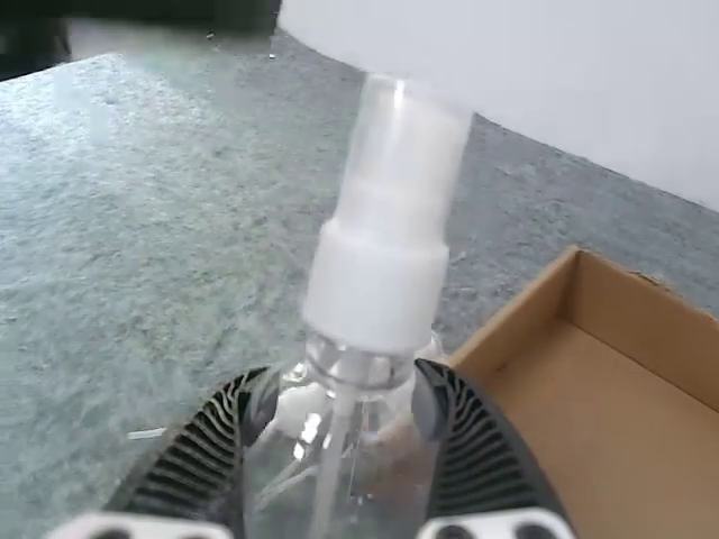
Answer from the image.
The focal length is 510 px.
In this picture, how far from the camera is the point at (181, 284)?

31.0 cm

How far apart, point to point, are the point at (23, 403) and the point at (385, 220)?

25.1 cm

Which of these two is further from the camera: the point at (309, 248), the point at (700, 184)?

the point at (700, 184)

